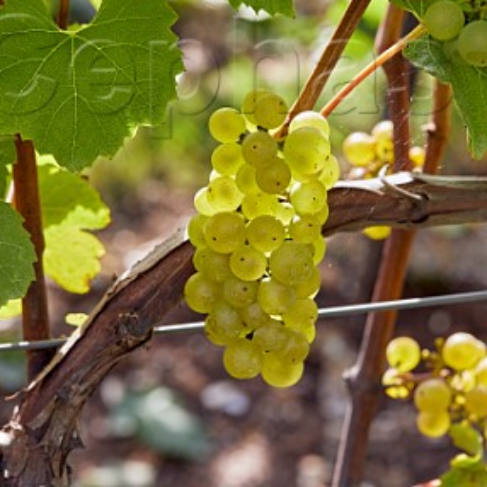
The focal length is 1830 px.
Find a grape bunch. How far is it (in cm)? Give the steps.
Position in the image: (263, 237)
Endpoints: (252, 377), (269, 94)
Size in pixels = √((269 - 252)² + (377 - 94)²) = 284 px
Actual size ≈ 11.0 cm
Distance from the camera = focal length · actual size / size in pixels = 1830 · 11.0 / 284 = 70.9 cm
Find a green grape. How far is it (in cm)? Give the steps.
Position in the image: (305, 152)
Endpoints: (302, 179), (310, 126)
Size in pixels = √((310 - 302)² + (179 - 126)²) = 54 px
Actual size ≈ 2.0 cm
Distance from the camera = focal length · actual size / size in pixels = 1830 · 2.0 / 54 = 67.8 cm
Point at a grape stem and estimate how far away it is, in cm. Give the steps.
Position in the image: (372, 68)
Endpoints: (320, 113), (423, 24)
Size in pixels = √((423 - 320)² + (113 - 24)²) = 136 px
Actual size ≈ 5.3 cm
Distance from the camera = focal length · actual size / size in pixels = 1830 · 5.3 / 136 = 71.3 cm
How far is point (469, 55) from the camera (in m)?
0.682
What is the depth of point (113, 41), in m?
0.716
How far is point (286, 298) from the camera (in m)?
0.705
